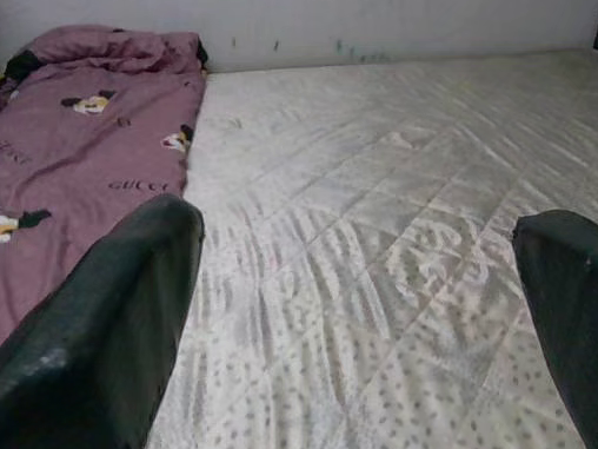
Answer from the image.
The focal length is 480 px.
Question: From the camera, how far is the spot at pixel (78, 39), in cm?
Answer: 120.0 centimeters from the camera.

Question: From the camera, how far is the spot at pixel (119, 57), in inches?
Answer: It's roughly 47.9 inches from the lens.

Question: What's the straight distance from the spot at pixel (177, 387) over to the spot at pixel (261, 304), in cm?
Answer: That's roughly 13.7 centimeters.

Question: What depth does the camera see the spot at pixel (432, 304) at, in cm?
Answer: It's roughly 56.8 centimeters from the lens.

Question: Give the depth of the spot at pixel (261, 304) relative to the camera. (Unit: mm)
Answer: Looks like 580 millimeters.

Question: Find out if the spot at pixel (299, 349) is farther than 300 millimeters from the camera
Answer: Yes

